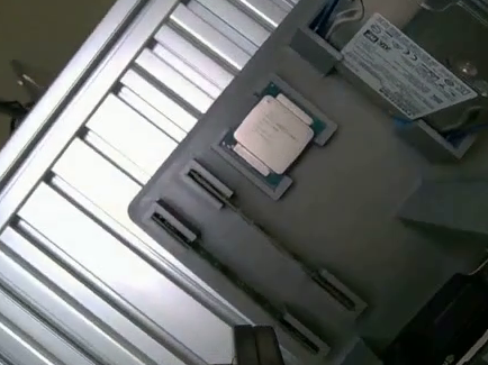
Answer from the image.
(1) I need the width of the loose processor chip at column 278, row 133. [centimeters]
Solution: 4.2 centimeters
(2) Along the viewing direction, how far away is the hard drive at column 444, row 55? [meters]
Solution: 0.197 meters
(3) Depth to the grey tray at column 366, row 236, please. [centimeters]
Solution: 29.9 centimeters
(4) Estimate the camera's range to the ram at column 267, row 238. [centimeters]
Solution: 28.9 centimeters
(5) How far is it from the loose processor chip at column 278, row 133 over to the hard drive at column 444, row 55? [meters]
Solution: 0.115 meters
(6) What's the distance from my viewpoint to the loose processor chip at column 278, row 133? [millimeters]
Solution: 289 millimeters
